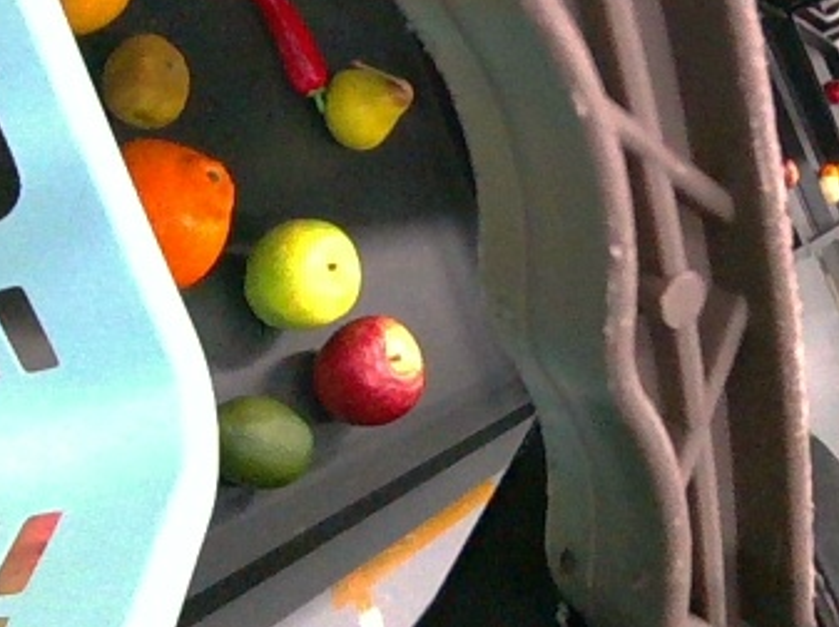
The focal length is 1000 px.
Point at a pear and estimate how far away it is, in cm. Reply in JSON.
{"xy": [369, 98], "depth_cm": 86.6}
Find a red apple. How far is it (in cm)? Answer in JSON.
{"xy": [369, 376], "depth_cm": 72.5}
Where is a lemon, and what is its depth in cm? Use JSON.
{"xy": [148, 68], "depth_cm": 65.8}
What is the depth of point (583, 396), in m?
0.06
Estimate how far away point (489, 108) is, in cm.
6.4
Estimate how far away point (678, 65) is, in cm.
6.5
